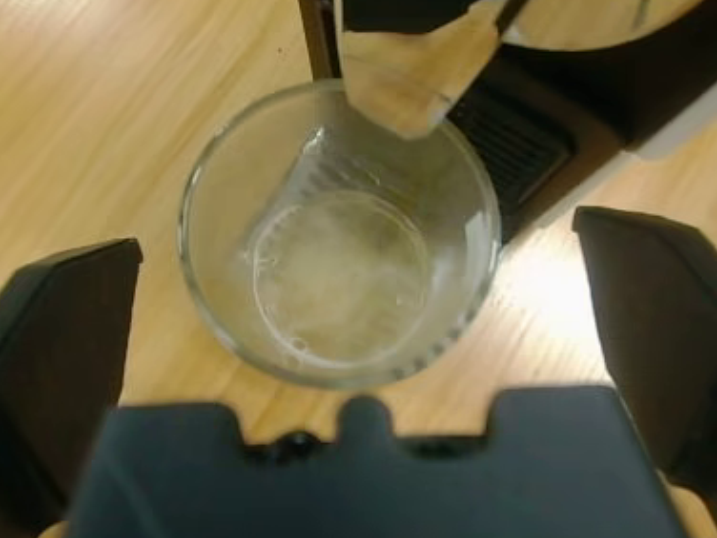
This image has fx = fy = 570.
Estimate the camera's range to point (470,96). 0.135 m
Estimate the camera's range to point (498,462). 0.052 m
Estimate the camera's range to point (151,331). 0.229 m
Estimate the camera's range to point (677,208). 0.248 m
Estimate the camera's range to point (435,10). 0.078 m
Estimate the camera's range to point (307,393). 0.226 m
